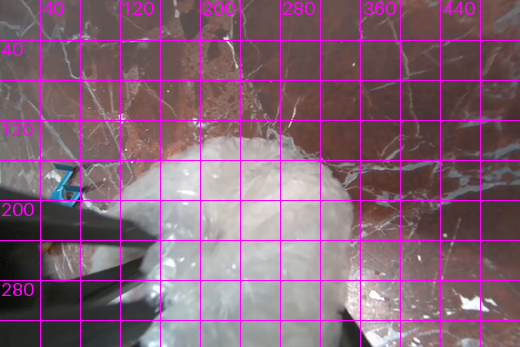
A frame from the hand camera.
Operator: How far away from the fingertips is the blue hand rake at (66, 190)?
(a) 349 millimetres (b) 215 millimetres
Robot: a
